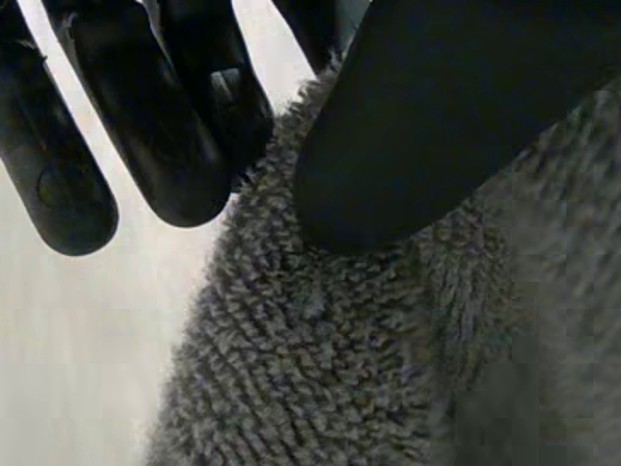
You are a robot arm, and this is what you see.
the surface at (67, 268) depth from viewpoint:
58 cm
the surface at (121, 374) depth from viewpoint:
56 cm
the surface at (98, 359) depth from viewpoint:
56 cm
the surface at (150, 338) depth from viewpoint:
58 cm
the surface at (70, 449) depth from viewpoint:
53 cm
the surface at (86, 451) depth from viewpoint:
53 cm
